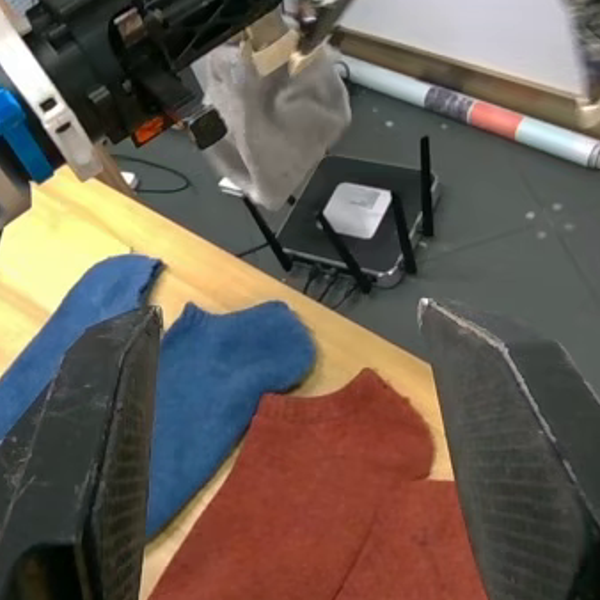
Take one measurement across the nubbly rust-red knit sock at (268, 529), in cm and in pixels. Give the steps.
True size ≈ 7.3 cm
Opposite edges: (219, 493), (342, 583)
Apparent size = √((342 - 219)² + (583 - 493)²) = 152 px
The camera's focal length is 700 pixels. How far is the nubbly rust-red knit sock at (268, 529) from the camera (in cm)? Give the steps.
Distance from the camera = focal length × true size / apparent size = 700 × 7.3 / 152 = 33.6 cm
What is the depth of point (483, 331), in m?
0.08
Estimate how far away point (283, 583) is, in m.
0.33
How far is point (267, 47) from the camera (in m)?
0.27
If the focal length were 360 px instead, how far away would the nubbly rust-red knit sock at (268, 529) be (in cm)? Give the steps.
Distance from the camera = focal length × true size / apparent size = 360 × 7.3 / 152 = 17.3 cm
